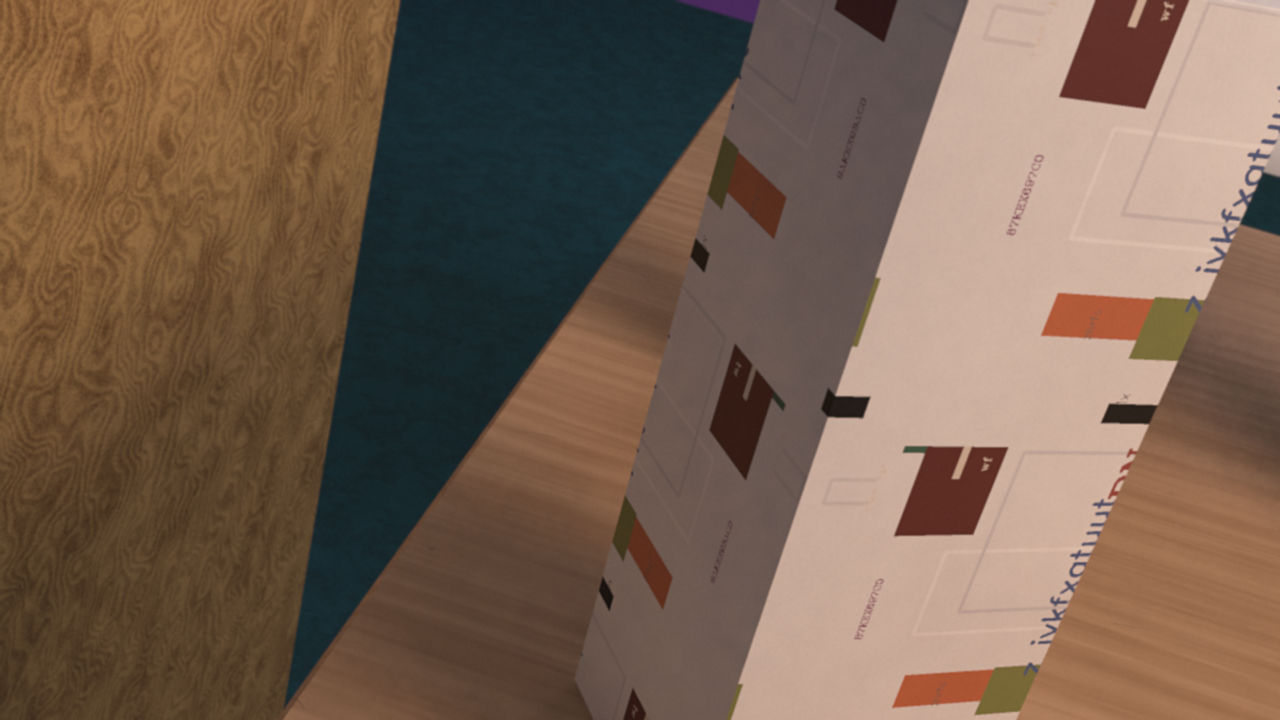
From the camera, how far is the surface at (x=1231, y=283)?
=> 78.0 cm.
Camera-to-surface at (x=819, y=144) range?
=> 26.6 cm.
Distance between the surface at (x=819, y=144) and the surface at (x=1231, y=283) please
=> 58.6 cm.
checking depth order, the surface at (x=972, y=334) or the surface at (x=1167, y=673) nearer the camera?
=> The surface at (x=972, y=334).
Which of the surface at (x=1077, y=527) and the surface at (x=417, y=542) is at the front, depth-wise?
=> The surface at (x=1077, y=527).
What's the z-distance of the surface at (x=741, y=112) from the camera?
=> 29.4 cm.
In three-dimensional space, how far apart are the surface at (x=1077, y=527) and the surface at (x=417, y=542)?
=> 18.1 cm.
